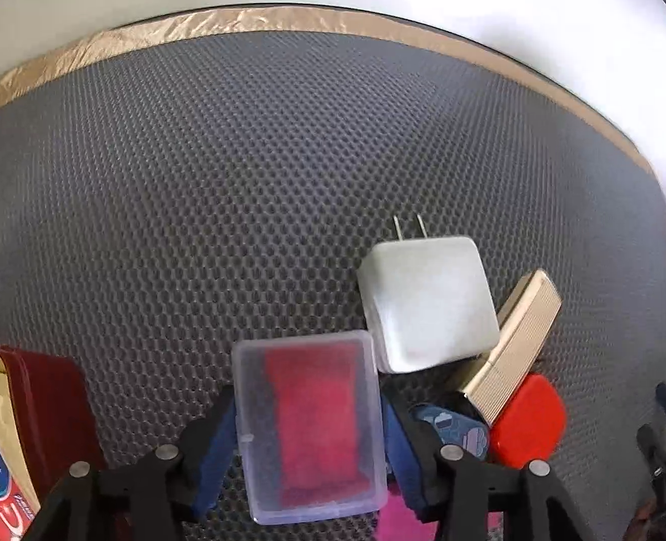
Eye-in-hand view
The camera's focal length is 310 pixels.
(1) Let me know the depth of the point at <410, 148>.
A) 0.09 m
B) 0.17 m
Solution: B) 0.17 m
(2) Find the distance between the point at <213, 79> and the camera.
A) 0.11 m
B) 0.17 m
Solution: B) 0.17 m
(3) What's the camera's distance to the point at <571, 260>?
A) 0.09 m
B) 0.17 m
Solution: B) 0.17 m
